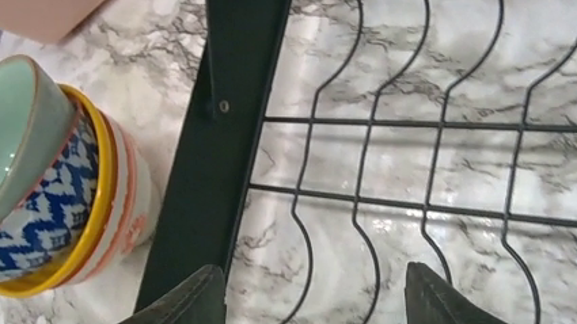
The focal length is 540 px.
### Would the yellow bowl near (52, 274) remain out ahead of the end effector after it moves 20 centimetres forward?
No

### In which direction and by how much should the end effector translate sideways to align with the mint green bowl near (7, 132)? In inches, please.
7.2 inches left

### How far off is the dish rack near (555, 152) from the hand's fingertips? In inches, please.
5.4 inches

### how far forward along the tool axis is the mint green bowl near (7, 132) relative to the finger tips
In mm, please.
150 millimetres

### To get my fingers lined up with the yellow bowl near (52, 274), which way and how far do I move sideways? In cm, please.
14.5 centimetres left

